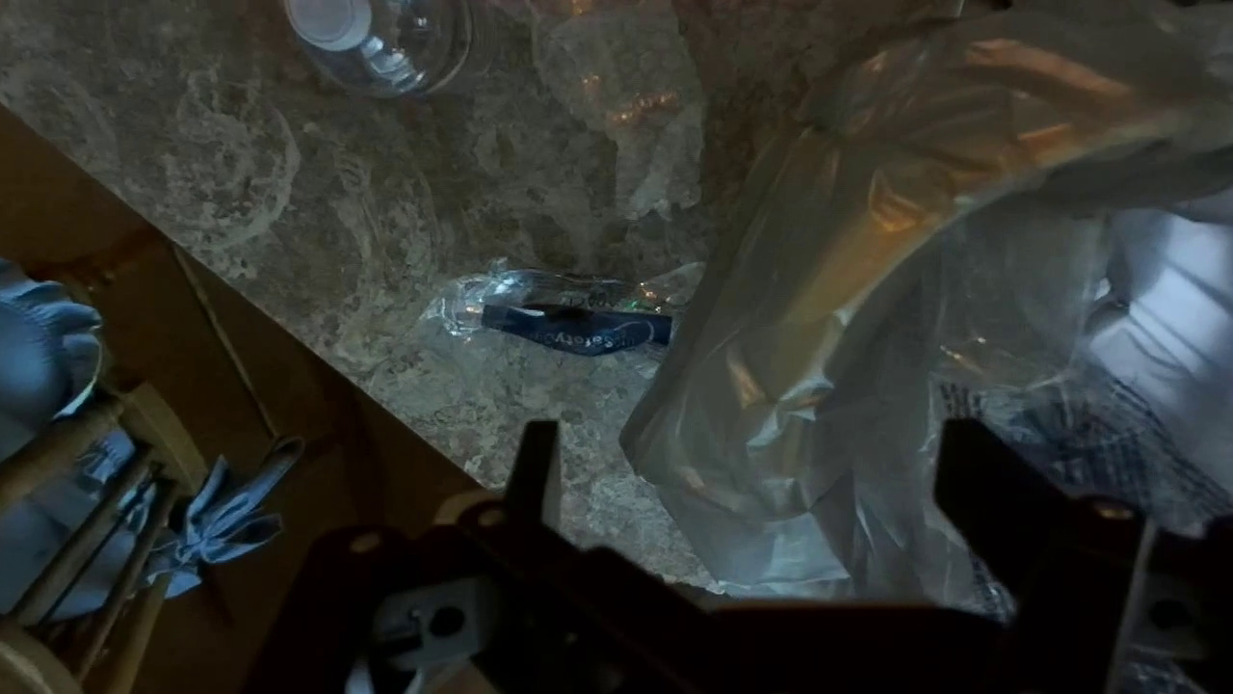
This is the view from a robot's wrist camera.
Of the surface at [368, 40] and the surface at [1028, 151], the surface at [1028, 151] is higher.
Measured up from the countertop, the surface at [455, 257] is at 0.0 cm.
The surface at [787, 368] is 26.8 cm above the countertop.
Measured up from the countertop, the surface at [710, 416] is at 25.0 cm.
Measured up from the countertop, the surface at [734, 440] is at 26.4 cm.
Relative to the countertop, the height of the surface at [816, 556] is 27.1 cm.
